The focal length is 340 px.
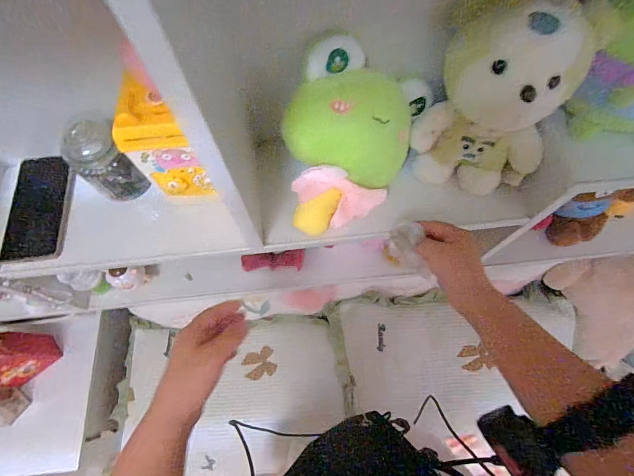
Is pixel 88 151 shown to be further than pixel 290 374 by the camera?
No

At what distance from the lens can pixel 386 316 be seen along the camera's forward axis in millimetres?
1032

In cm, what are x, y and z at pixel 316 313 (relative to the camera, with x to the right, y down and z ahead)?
(-0.2, 23.8, 106.0)

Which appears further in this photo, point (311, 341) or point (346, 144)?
point (311, 341)

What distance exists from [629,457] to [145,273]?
0.740m

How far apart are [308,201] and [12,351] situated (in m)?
0.956

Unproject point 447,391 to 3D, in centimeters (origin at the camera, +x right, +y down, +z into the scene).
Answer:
(38.2, 44.8, 98.6)

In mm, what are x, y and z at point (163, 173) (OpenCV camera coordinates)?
(-190, -80, 418)

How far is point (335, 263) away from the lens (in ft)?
3.167

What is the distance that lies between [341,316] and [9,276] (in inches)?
30.83

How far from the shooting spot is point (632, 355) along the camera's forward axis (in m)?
1.127

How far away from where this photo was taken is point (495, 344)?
327 mm

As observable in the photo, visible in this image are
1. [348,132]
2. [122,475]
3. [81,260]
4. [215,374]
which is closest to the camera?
[122,475]

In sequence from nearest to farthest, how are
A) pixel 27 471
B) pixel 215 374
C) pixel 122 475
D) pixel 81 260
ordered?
1. pixel 122 475
2. pixel 215 374
3. pixel 81 260
4. pixel 27 471

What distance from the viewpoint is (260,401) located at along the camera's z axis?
1.067 m

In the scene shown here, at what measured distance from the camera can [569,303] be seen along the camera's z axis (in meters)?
1.003

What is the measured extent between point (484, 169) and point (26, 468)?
1.441m

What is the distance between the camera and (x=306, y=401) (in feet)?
3.508

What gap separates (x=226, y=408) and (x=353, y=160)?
3.077ft

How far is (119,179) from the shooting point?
18.80 inches

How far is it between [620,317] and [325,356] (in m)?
0.927

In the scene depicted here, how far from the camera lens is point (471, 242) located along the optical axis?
36.1 cm

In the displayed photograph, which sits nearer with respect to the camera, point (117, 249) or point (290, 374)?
point (117, 249)
